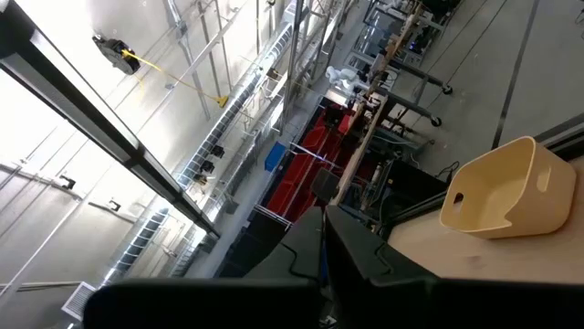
Q1. Looking at the image, how far left or right of the fingertips is the yellow bin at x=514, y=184?
A1. 29 centimetres right.

Q2. Depth reading at the yellow bin?
A2. It's roughly 41 centimetres from the lens.

